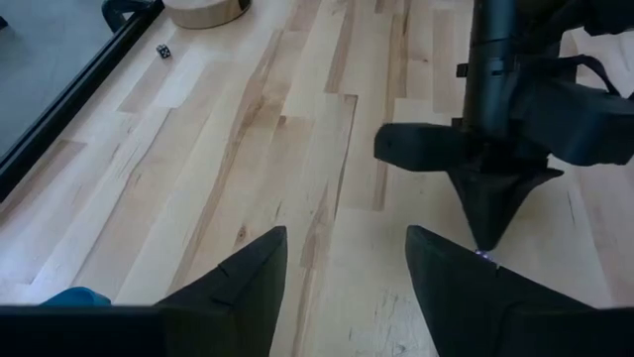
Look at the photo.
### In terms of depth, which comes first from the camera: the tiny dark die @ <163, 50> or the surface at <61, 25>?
It's the tiny dark die @ <163, 50>.

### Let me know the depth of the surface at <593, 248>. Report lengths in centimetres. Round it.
Maybe 26cm.

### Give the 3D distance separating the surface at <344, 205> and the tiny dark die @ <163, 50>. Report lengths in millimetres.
It's about 366mm.

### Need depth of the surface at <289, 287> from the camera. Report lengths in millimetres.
Somewhere near 270mm.

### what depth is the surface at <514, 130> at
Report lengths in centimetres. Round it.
Maybe 22cm.

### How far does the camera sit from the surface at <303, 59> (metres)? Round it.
Estimated at 0.44m.

